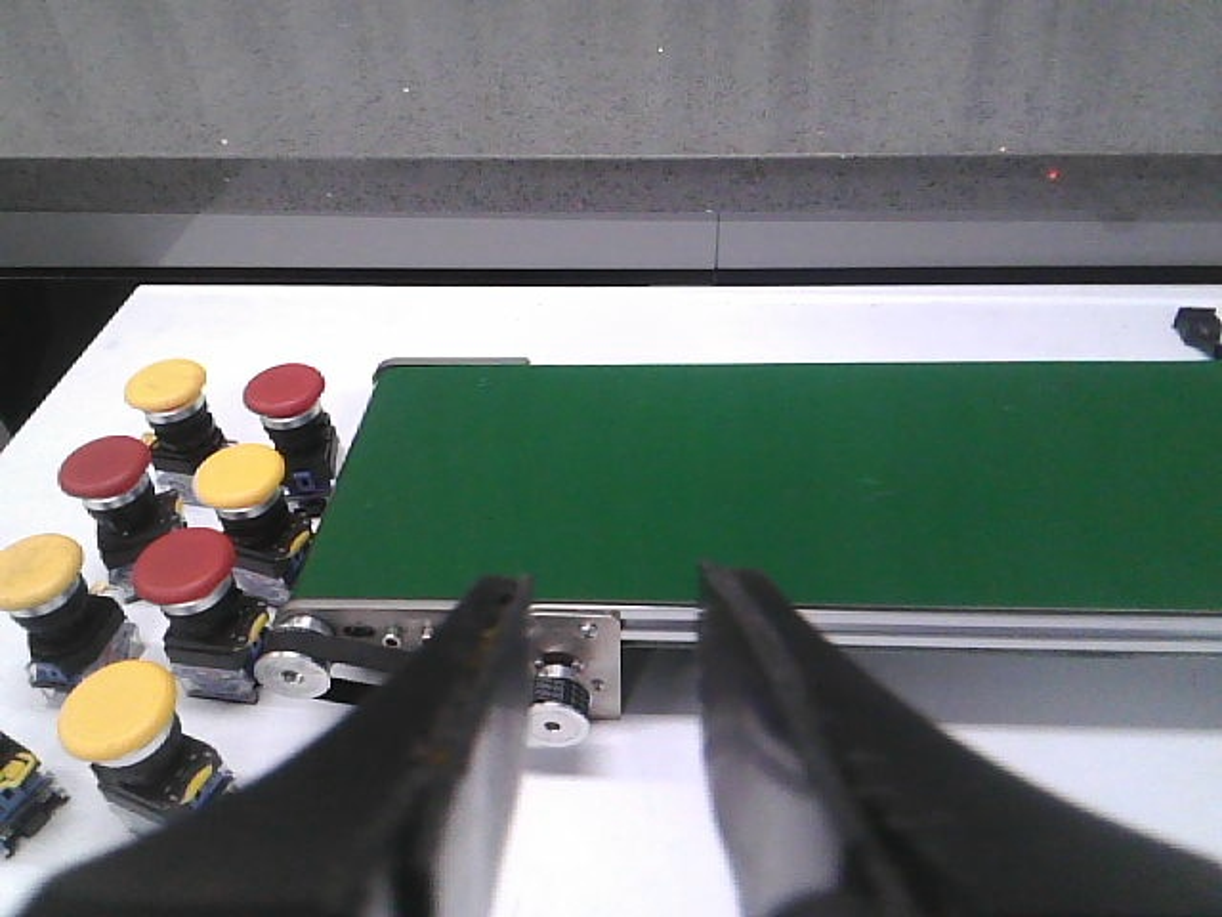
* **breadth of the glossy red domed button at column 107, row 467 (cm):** 4
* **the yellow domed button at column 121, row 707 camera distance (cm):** 32
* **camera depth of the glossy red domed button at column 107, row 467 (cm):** 41
